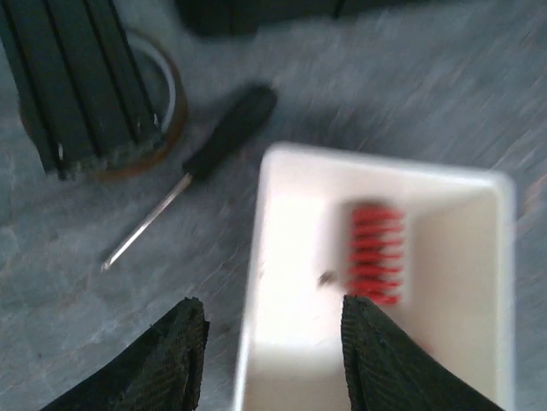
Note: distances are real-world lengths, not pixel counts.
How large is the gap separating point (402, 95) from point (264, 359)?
19.0cm

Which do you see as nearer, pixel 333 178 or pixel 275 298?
pixel 333 178

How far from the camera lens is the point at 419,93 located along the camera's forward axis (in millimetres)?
233

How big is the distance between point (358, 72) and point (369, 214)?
9.9 cm

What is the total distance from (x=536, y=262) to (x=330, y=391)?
157 mm

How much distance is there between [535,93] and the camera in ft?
0.786

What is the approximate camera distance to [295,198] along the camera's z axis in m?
0.210

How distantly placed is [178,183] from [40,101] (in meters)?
0.082

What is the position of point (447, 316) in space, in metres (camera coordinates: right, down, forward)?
(0.092, 0.059, 0.179)

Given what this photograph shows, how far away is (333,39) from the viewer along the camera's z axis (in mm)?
234

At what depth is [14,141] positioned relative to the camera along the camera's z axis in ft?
0.682

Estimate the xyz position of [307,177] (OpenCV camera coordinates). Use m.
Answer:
(0.018, -0.014, 0.178)

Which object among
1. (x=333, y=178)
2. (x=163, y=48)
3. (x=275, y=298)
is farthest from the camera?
(x=163, y=48)

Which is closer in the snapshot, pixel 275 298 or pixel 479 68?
pixel 275 298

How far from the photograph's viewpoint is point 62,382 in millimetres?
188

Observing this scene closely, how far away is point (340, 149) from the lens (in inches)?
8.73

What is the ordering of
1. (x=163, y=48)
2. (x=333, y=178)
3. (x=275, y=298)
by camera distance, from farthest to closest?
(x=163, y=48)
(x=275, y=298)
(x=333, y=178)

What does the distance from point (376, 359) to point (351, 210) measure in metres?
0.153

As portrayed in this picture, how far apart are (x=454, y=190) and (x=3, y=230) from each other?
0.248 meters

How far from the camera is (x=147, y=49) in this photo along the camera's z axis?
0.686 feet

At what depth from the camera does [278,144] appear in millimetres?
220

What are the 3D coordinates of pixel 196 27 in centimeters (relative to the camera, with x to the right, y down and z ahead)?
(-4.9, -11.4, 22.2)

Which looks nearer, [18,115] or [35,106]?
[35,106]
